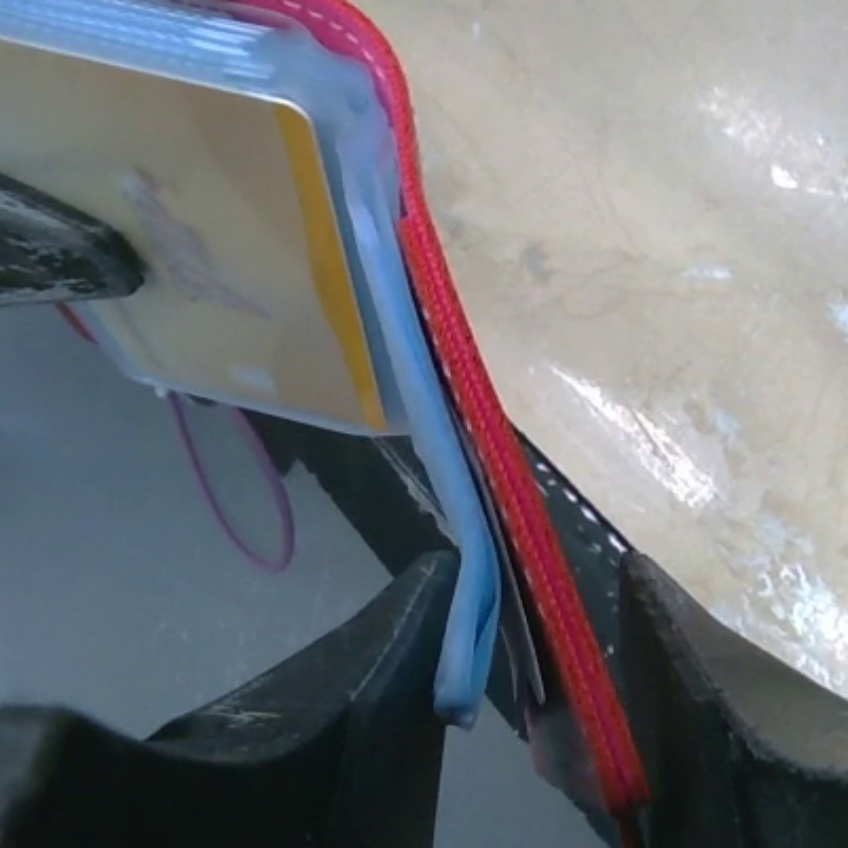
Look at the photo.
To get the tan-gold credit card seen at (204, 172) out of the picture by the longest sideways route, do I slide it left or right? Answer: right
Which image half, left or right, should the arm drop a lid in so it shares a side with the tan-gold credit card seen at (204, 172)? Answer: left
